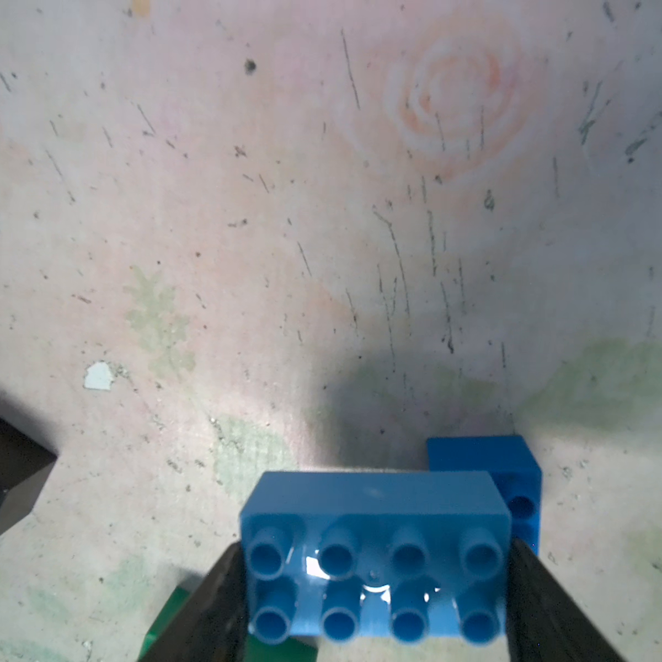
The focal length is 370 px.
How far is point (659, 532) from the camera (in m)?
0.13
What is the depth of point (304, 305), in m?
0.12
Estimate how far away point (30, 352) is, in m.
0.13
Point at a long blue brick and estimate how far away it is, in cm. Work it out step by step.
Location: (374, 555)
Edge pixels: (245, 558), (507, 558)
Size in the image = 507 - 245 = 262 px
Actual size ≈ 5.3 cm
Depth = focal length * actual size / size in the image = 370 * 5.3 / 262 = 7.5 cm
